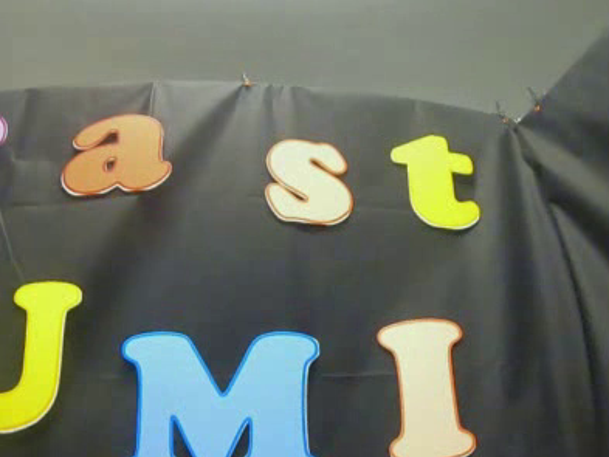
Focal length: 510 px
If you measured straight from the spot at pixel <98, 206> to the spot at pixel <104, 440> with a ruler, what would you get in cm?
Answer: Approximately 53.5 cm.
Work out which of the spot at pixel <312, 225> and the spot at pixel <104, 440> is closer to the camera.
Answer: The spot at pixel <104, 440>.
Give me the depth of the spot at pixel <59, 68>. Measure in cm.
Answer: Approximately 245.6 cm.
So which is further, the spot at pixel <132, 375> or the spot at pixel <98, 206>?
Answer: The spot at pixel <98, 206>.
